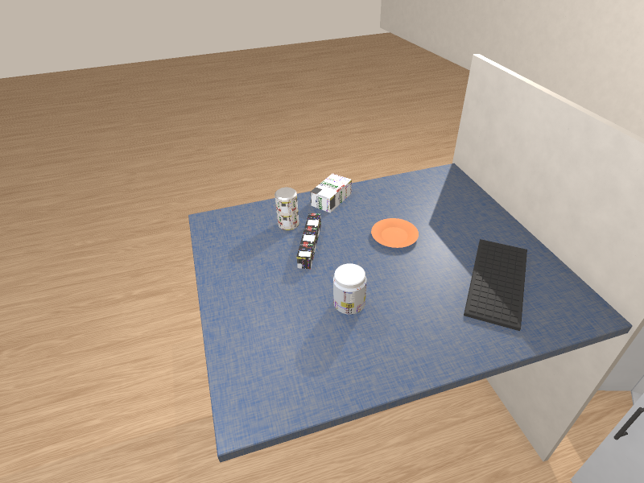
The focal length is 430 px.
| sensor-to-can seen at (x=286, y=208) distance | 1.28 meters |
| range to the plate seen at (x=394, y=233) | 1.31 meters |
| distance camera to the box seen at (x=331, y=192) | 1.39 meters |
